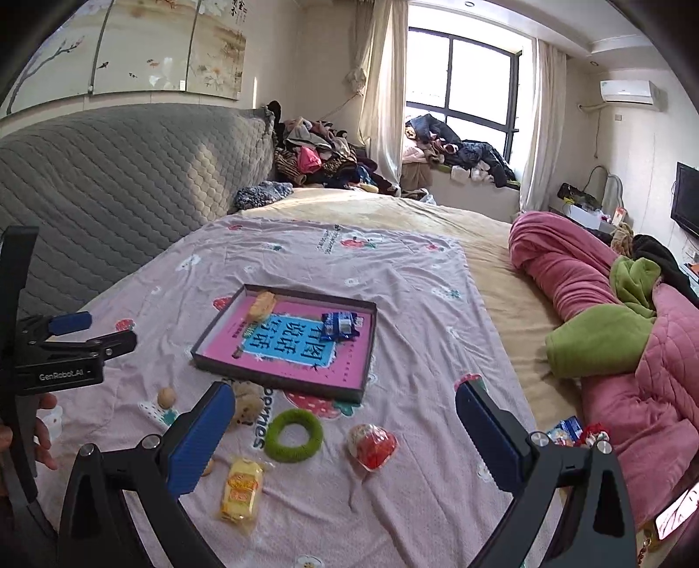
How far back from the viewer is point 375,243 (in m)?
0.892

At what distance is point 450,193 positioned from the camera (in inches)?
100.34

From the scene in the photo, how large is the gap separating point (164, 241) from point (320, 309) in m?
0.726

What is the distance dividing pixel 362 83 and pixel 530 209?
2.164 meters

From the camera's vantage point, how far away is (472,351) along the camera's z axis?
489mm

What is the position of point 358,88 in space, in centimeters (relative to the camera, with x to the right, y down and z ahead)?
(11.6, -210.2, 197.0)

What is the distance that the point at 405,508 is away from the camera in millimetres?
246

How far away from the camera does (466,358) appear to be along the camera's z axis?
0.469 metres

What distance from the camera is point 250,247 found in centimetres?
79.1

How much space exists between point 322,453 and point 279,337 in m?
0.247

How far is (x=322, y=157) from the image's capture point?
177.1 centimetres

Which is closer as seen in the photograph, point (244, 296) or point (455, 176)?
point (244, 296)

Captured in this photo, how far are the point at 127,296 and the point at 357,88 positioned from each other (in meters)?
2.619

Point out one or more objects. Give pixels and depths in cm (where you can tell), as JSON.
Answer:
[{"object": "tan bedspread", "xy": [494, 279], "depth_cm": 76.1}, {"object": "window", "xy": [463, 87]}, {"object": "tray", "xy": [366, 350]}, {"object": "blue packet", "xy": [340, 326], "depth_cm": 49.6}, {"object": "pink strawberry-print sheet", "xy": [406, 279], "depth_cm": 69.2}, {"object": "yellow snack", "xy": [261, 304], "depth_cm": 53.5}]

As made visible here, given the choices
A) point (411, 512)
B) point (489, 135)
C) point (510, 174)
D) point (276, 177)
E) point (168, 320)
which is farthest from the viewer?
point (489, 135)

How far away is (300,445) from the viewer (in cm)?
31.7

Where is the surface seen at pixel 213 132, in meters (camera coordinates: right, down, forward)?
(-0.662, -0.860, 1.005)

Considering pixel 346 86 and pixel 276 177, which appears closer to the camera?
pixel 276 177
